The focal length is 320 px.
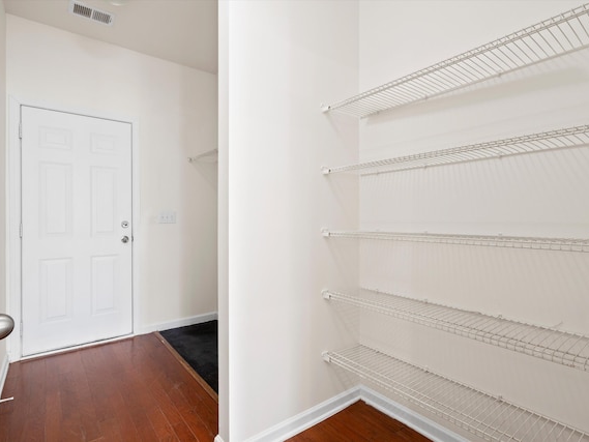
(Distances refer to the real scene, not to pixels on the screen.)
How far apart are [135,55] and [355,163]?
8.19 ft

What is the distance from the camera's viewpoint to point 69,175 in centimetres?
274

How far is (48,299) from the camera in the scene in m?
2.65

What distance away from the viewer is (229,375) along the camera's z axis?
4.82ft

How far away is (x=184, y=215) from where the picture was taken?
3.34 meters

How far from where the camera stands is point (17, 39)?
2507mm

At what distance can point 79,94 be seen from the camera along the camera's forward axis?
2.76 metres

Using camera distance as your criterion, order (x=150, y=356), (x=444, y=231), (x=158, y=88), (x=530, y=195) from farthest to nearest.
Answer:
(x=158, y=88) > (x=150, y=356) > (x=444, y=231) > (x=530, y=195)

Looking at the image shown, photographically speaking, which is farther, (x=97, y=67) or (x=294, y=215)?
(x=97, y=67)

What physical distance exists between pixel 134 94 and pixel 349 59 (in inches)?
85.9

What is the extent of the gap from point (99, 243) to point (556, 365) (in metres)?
3.25

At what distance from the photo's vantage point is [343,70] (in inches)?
74.7

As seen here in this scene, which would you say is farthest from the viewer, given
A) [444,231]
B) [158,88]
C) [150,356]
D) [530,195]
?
[158,88]

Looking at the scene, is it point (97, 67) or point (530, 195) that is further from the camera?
point (97, 67)

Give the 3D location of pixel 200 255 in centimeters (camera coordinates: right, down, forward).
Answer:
(-103, 37, 345)

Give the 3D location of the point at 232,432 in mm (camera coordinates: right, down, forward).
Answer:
(-289, 981, 1471)

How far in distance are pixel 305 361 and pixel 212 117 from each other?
2797 mm

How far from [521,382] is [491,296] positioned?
0.35 meters

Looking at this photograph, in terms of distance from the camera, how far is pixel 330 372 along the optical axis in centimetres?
184

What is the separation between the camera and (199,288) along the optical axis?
3.44m

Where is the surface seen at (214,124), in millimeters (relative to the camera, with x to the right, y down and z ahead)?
(-887, -1070, 3523)

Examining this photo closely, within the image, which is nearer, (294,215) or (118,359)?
(294,215)

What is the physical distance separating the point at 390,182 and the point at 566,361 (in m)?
1.08
